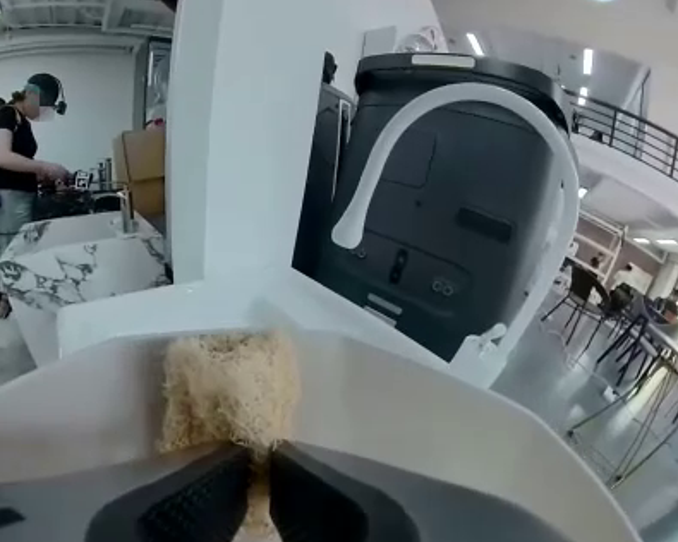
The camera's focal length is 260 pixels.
distance from camera to the point at (107, 318): 28.7 cm
the point at (371, 239) camera range: 69.0 cm
the point at (107, 318) distance from the point at (395, 163): 67.5 cm
